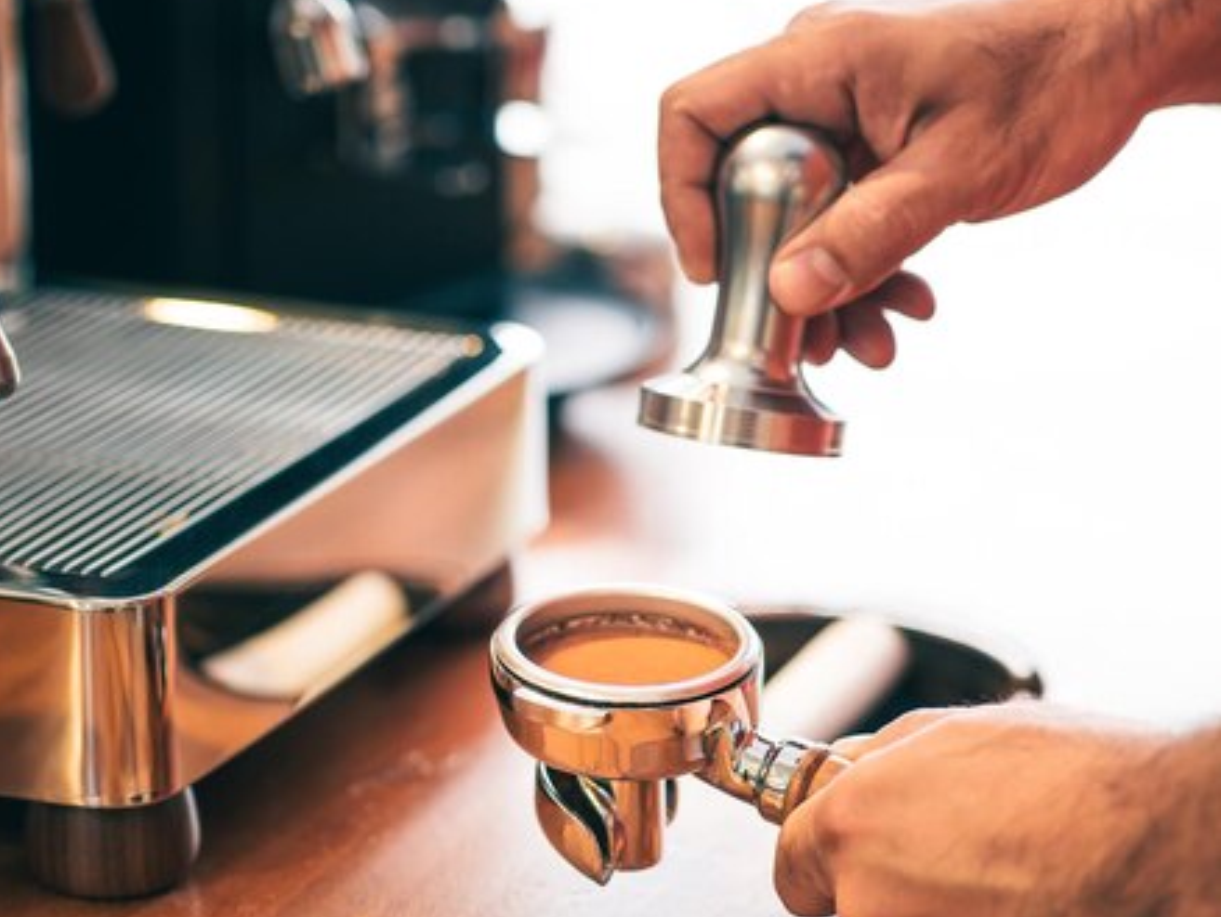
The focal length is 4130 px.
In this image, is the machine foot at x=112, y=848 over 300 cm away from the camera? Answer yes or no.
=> No.
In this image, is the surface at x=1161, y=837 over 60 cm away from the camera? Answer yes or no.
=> Yes.
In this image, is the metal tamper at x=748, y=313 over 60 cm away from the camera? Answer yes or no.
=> Yes.
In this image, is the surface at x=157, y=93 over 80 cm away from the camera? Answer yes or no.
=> Yes.
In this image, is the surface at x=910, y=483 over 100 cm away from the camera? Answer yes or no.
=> Yes.
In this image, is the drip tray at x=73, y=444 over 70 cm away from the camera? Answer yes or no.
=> Yes.
